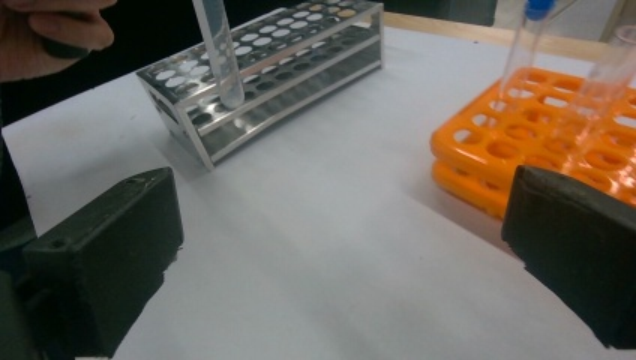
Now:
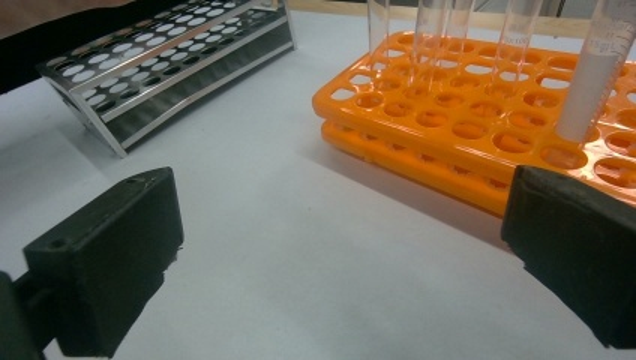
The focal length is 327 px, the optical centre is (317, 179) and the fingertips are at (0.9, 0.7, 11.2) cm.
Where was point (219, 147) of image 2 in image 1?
[312, 172]
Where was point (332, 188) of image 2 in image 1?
[443, 236]
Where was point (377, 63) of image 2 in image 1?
[501, 103]
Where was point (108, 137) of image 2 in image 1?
[200, 149]
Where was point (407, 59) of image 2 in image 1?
[537, 102]
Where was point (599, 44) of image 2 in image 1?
out of view
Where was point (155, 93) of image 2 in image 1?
[248, 109]
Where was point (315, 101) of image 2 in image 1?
[435, 139]
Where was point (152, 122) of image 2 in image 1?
[241, 136]
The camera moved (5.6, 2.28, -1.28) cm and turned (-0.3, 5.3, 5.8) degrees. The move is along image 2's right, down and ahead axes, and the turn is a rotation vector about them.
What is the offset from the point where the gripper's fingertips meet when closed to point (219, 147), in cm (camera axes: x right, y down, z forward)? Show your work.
Same point in image 1: (312, 172)
Lens distortion: small
With the camera's turn undone = (312, 172) rotated by (0.3, -5.3, -5.8) degrees = (281, 172)
Disparity in x = 281 - 219 = 62 px
Pixels from centre = 281 - 317 = -36 px
Depth = (focal length * move right - pixels from centre * move ahead) / disparity = (327 * 5.6 - (-36) * (-1.28)) / 62 = (1831.2 - 46.08) / 62 = 1785.12 / 62 = 28.8 cm
Right of the camera = (x - centre x) * depth / focal length = (219 - 317) * 28.8 / 327 = -8.6 cm
Down from the camera = (y - centre y) * depth / focal length = (147 - 179) * 28.8 / 327 = -2.8 cm
Offset = (right, down, depth) - fingertips = (-8.6, -2.8, 28.8) - (0.9, 0.7, 11.2) = (-9.5, -3.5, 17.6) cm
Between the fingers? no
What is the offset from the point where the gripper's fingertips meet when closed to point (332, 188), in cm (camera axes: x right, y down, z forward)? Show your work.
Same point in image 1: (443, 236)
Lens distortion: small
With the camera's turn undone = (443, 236) rotated by (0.3, -5.3, -5.8) degrees = (414, 221)
Disparity in x = 414 - 332 = 82 px
Pixels from centre = 414 - 317 = 97 px
Depth = (focal length * move right - pixels from centre * move ahead) / disparity = (327 * 5.6 - 97 * (-1.28)) / 82 = (1831.2 - (-124.16)) / 82 = 1955.36 / 82 = 23.8 cm
Right of the camera = (x - centre x) * depth / focal length = (332 - 317) * 23.8 / 327 = 1.1 cm
Down from the camera = (y - centre y) * depth / focal length = (188 - 179) * 23.8 / 327 = 0.7 cm
Offset = (right, down, depth) - fingertips = (1.1, 0.7, 23.8) - (0.9, 0.7, 11.2) = (0.2, 0.0, 12.6) cm
Between the fingers? no
